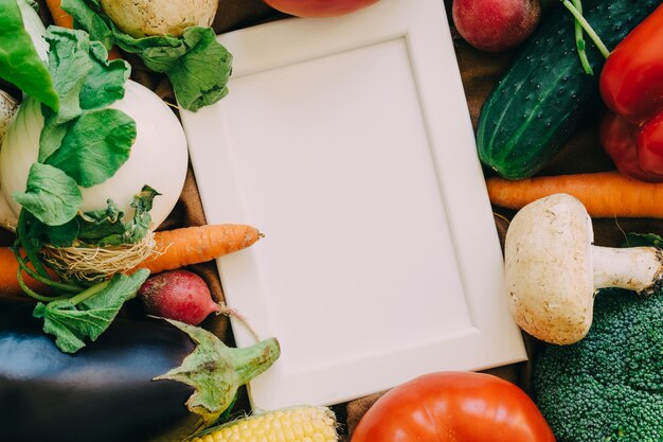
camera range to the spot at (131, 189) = 20 inches
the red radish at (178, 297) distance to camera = 21 inches
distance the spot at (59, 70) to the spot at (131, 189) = 2 inches
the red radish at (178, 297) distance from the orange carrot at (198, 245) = 1 inch
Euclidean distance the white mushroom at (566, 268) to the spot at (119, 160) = 8 inches
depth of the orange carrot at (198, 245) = 21 inches
